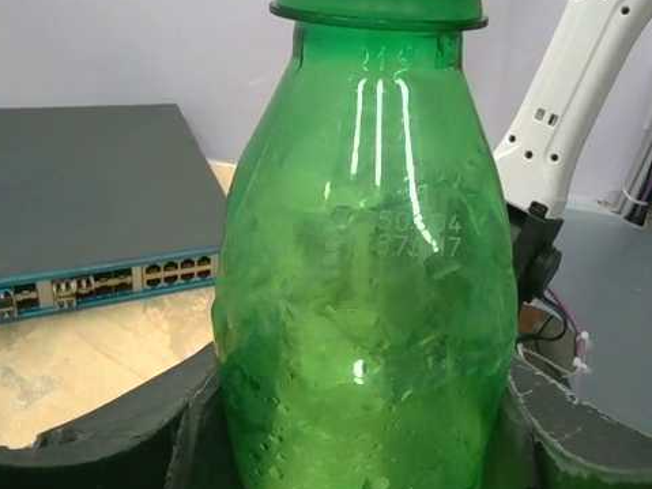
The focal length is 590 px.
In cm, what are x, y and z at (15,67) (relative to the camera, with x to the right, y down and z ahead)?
(-36.8, -21.2, 74.1)

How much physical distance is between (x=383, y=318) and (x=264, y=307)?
0.058ft

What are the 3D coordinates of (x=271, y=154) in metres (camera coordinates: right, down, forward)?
(-0.008, -0.013, 0.087)

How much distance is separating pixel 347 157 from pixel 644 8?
0.382 metres

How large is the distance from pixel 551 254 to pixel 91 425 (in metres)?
0.398

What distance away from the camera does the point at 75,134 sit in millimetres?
640

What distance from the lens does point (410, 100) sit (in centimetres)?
8.0

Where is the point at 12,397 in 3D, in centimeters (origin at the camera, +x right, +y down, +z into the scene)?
(-21.2, 10.4, 43.1)

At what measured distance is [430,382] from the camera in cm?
8.6

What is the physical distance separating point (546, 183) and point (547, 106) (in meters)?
0.055

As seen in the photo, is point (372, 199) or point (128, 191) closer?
point (372, 199)

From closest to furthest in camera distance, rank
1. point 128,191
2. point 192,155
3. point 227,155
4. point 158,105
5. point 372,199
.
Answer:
point 372,199, point 128,191, point 192,155, point 158,105, point 227,155

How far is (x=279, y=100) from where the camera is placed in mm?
87

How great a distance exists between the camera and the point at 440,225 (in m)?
0.082

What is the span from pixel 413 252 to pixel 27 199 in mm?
534

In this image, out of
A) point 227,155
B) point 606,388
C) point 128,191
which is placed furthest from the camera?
point 227,155

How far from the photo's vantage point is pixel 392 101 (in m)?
0.079

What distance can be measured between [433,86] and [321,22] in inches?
0.69

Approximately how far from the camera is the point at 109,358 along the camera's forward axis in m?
0.468

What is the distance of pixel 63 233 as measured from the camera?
1.678 ft

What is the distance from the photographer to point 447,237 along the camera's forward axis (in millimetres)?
82

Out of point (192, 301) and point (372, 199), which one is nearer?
point (372, 199)

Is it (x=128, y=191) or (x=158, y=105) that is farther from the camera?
(x=158, y=105)
